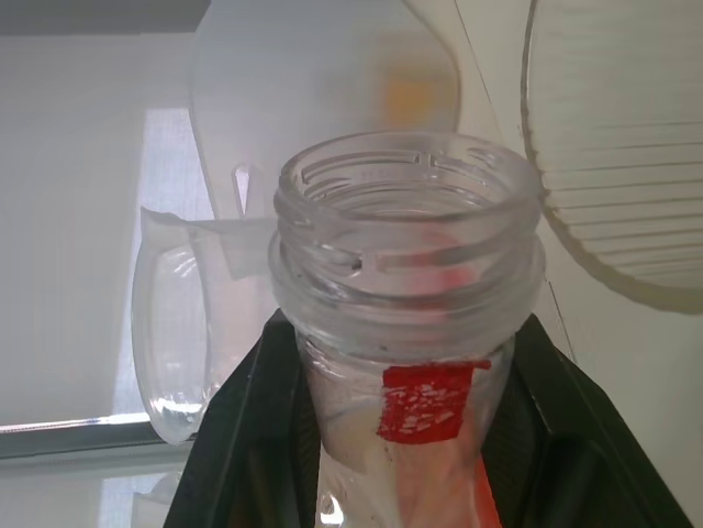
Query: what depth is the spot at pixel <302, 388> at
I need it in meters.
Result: 0.065 meters
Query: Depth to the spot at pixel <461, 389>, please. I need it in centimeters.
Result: 6.0 centimeters
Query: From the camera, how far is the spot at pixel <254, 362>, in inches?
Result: 2.6 inches
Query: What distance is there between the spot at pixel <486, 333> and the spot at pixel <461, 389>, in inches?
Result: 0.3 inches
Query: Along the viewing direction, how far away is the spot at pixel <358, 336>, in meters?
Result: 0.061 meters
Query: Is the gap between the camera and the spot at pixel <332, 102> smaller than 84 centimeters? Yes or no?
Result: Yes
